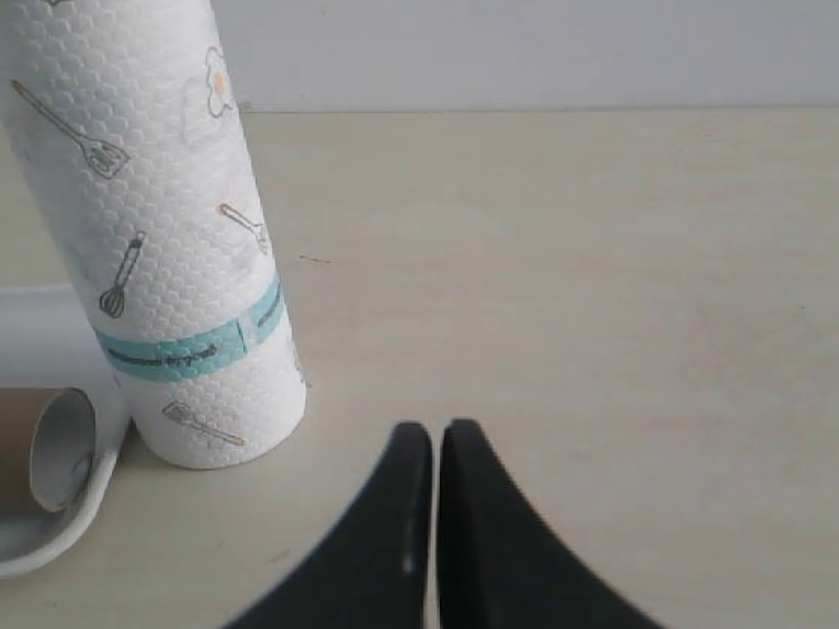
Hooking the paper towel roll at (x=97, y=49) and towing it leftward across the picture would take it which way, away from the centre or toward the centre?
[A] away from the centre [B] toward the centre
A
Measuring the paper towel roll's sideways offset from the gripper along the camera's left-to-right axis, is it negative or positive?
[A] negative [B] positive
A
